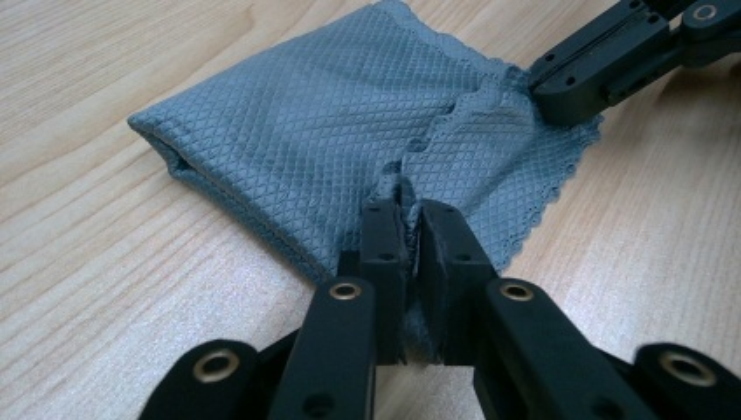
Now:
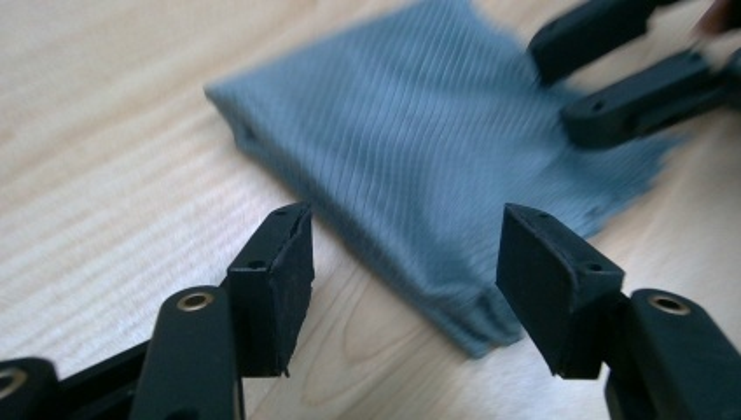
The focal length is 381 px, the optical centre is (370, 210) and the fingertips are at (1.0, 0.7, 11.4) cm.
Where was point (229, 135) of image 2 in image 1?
[163, 164]
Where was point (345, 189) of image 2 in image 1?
[282, 205]
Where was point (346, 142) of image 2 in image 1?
[282, 153]
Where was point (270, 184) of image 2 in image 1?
[209, 211]
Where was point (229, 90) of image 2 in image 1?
[152, 115]
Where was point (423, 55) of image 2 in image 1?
[364, 57]
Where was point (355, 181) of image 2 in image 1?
[293, 194]
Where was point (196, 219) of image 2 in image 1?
[131, 256]
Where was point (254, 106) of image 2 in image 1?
[180, 129]
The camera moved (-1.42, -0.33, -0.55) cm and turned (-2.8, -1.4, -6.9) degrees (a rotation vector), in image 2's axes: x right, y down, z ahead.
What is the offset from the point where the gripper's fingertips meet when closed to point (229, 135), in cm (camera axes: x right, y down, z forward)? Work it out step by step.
Same point in image 1: (163, 164)
Lens distortion: small
Without the rotation = (163, 164) rotated by (2.8, 1.4, 6.9) degrees = (181, 122)
Parallax in x = 181 - 229 = -48 px
Pixels from centre = 181 - 370 = -189 px
Depth = (focal length * move right - pixels from centre * move ahead) / parallax = (381 * (-1.42) - (-189) * (-0.55)) / (-48) = (-541.02 - 103.95) / (-48) = -644.97 / (-48) = 13.4 cm
Right of the camera = (x - centre x) * depth / focal length = (229 - 370) * 13.4 / 381 = -5.0 cm
Down from the camera = (y - centre y) * depth / focal length = (135 - 210) * 13.4 / 381 = -2.6 cm
Offset = (right, down, depth) - fingertips = (-5.0, -2.6, 13.4) - (1.0, 0.7, 11.4) = (-6.0, -3.3, 2.0) cm
Between the fingers? no
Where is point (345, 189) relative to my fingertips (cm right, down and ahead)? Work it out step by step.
Same point in image 1: (282, 205)
Lens distortion: small
Without the rotation = (282, 205) rotated by (2.8, 1.4, 6.9) degrees = (294, 177)
Parallax in x = 294 - 345 = -51 px
Pixels from centre = 294 - 370 = -76 px
Depth = (focal length * move right - pixels from centre * move ahead) / parallax = (381 * (-1.42) - (-76) * (-0.55)) / (-51) = (-541.02 - 41.8) / (-51) = -582.82 / (-51) = 11.4 cm
Right of the camera = (x - centre x) * depth / focal length = (345 - 370) * 11.4 / 381 = -0.7 cm
Down from the camera = (y - centre y) * depth / focal length = (189 - 210) * 11.4 / 381 = -0.6 cm
Offset = (right, down, depth) - fingertips = (-0.7, -0.6, 11.4) - (1.0, 0.7, 11.4) = (-1.7, -1.3, 0.0) cm
Between the fingers? maybe
